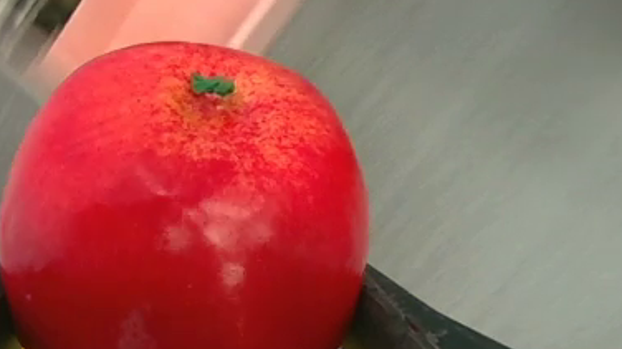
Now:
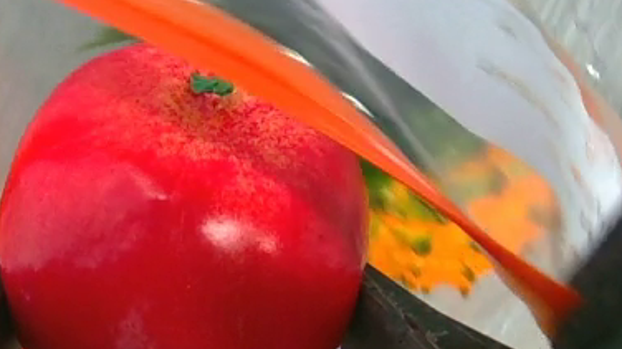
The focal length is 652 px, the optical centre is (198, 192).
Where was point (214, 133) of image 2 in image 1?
moved
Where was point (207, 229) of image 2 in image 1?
moved
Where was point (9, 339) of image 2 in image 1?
on the gripper
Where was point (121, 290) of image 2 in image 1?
moved
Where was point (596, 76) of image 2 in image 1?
out of view
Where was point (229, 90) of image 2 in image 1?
moved
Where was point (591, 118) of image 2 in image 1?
out of view
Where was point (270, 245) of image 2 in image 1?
moved
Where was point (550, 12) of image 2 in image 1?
out of view
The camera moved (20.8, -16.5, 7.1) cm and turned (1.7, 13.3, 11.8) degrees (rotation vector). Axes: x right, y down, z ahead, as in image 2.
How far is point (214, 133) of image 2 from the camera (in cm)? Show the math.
Same point in image 1: it moved, so can't triangulate
Depth: about 11.2 cm
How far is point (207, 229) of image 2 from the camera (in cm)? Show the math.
Same point in image 1: it moved, so can't triangulate
Depth: about 10.5 cm
